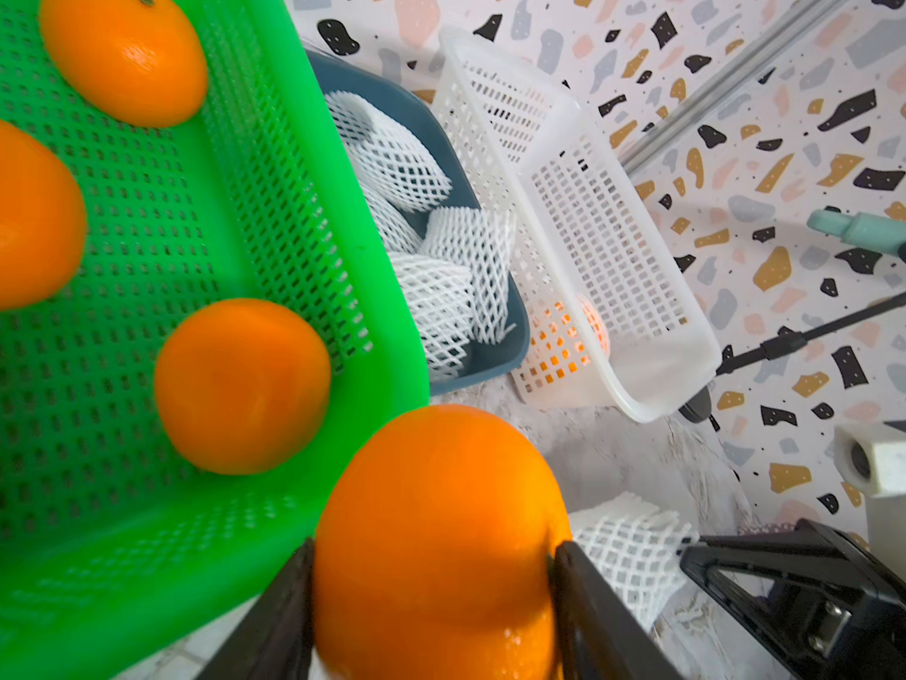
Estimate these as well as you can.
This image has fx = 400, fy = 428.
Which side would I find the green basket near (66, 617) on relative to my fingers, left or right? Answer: left
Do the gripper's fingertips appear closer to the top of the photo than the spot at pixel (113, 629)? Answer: yes
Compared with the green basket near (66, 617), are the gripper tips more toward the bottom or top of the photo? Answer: top
